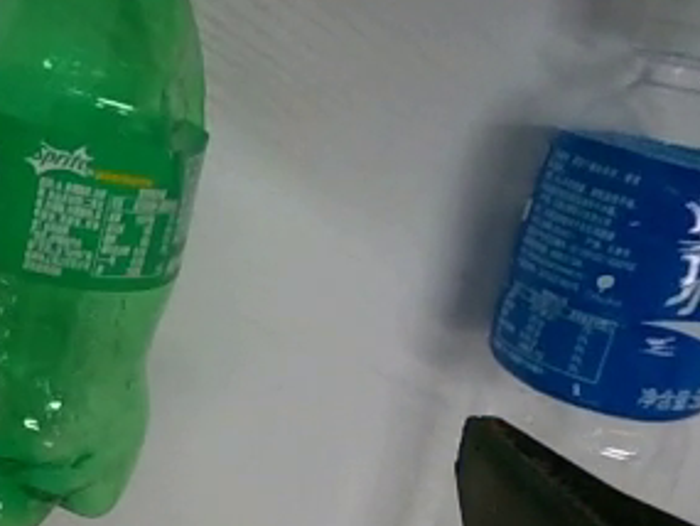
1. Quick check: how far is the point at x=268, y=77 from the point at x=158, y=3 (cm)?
6.4 centimetres
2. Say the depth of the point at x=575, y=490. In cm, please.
11.2 centimetres
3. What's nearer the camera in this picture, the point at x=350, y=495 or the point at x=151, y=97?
the point at x=151, y=97
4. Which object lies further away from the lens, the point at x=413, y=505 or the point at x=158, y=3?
the point at x=413, y=505
